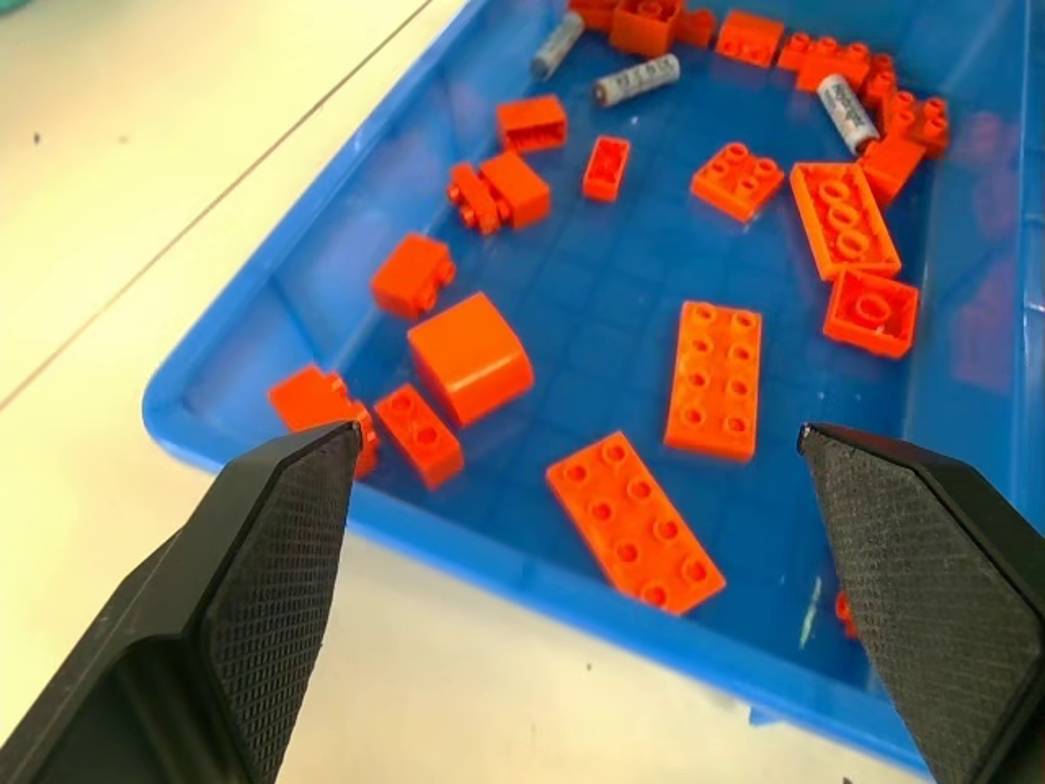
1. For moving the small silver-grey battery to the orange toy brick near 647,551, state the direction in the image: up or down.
Down.
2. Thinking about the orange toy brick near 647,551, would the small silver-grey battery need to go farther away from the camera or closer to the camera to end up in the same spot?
Closer.
